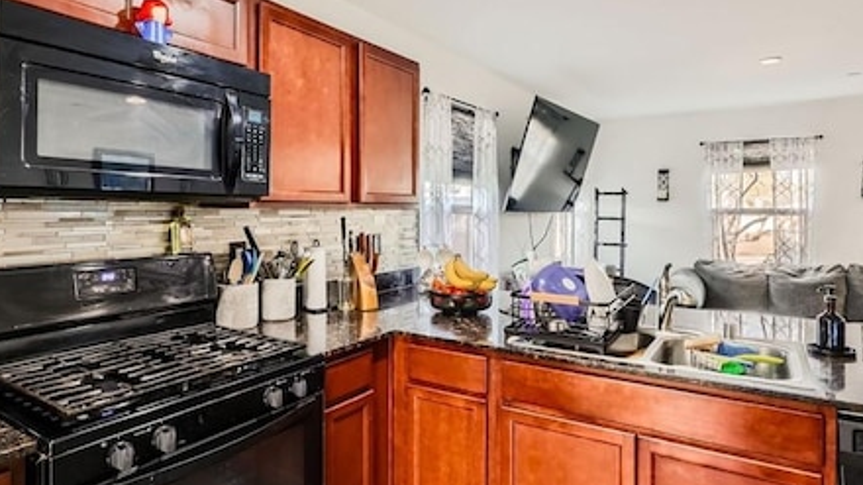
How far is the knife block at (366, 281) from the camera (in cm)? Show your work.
Edges: (361, 252), (368, 312)
True span ≈ 26.3 cm
Span in the image = √((368 − 361)² + (312 − 252)²) = 60 px
Focal length ≈ 550 px
Depth = focal length × true span ÷ span in the image = 550 × 26.3 ÷ 60 = 241.1 cm
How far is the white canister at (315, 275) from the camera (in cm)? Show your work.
Edges: (315, 246), (315, 312)
True span ≈ 27.4 cm
Span in the image = 312 − 246 = 66 px
Depth = focal length × true span ÷ span in the image = 550 × 27.4 ÷ 66 = 228.3 cm
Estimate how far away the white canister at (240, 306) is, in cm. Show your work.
Edges: (237, 283), (237, 329)
True span ≈ 16.6 cm
Span in the image = 329 − 283 = 46 px
Depth = focal length × true span ÷ span in the image = 550 × 16.6 ÷ 46 = 198.5 cm
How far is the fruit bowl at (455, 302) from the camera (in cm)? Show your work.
Edges: (428, 298), (492, 301)
True span ≈ 27.4 cm
Span in the image = √((492 − 428)² + (301 − 298)²) = 64 px
Depth = focal length × true span ÷ span in the image = 550 × 27.4 ÷ 64 = 235.5 cm
